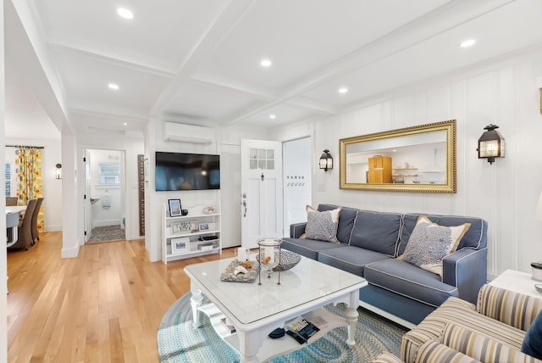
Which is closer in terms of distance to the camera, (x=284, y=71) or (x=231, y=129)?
(x=284, y=71)

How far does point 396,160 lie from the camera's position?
10.7ft

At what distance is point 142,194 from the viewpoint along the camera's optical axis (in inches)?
231

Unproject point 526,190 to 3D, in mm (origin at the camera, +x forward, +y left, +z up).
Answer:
(2268, -2231, -78)

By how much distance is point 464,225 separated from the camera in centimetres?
235

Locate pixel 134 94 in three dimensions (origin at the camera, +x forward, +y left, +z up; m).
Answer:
(3.30, 1.74, 1.10)

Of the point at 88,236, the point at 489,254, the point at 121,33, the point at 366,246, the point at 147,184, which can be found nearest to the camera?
the point at 121,33

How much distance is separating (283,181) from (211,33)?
3.56 metres

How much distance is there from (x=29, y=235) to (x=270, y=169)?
482 cm

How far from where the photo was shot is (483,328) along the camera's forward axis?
1.41m

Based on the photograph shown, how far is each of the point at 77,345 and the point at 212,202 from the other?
2.91 metres

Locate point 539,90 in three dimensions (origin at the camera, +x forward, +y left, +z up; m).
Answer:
(2.20, -2.27, 0.77)

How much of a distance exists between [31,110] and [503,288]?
238 inches

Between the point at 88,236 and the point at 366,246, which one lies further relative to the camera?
the point at 88,236

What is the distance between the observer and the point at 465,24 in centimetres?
185

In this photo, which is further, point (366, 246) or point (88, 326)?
point (366, 246)

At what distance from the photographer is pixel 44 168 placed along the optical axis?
6.65 m

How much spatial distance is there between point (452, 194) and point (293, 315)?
88.1 inches

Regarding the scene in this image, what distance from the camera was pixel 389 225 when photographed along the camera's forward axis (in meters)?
3.00

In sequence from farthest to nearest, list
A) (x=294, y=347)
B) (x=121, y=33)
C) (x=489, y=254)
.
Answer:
(x=489, y=254)
(x=121, y=33)
(x=294, y=347)

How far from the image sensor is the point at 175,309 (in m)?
2.58

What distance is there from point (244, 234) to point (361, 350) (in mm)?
2954

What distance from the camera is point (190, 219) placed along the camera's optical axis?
181 inches
